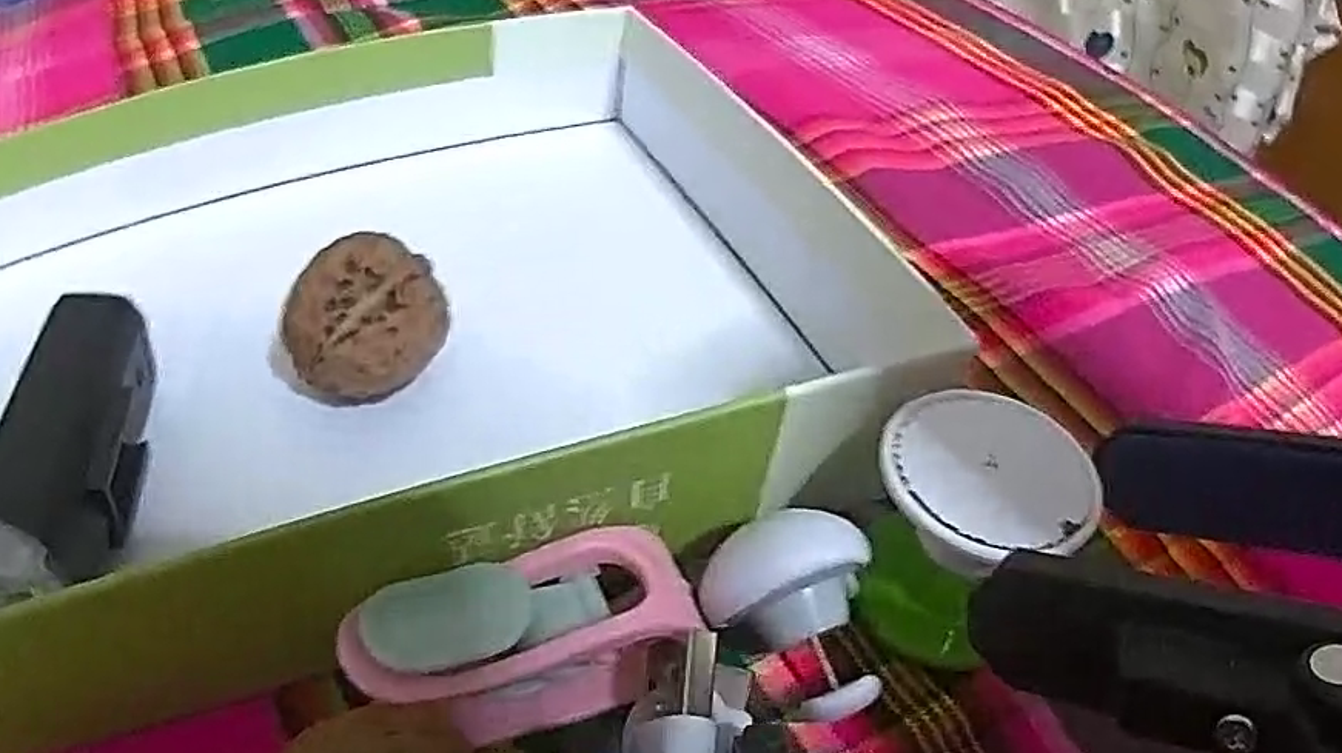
the move from the white mushroom-shaped knob at (788, 576) to the green-and-white box at (684, 333) in camera left/right, up/down, forward/back?
1.3 cm to the left; 4.6 cm up; 6.1 cm forward

Please say whether the white mushroom-shaped knob is too wide for gripper fingers that open to 3.5 cm. (Y/N)
N

